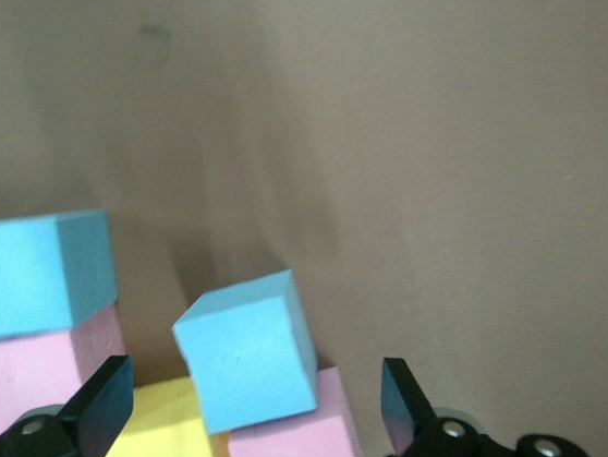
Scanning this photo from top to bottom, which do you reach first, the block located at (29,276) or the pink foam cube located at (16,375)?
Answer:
the block
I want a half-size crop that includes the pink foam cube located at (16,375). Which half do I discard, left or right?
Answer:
right
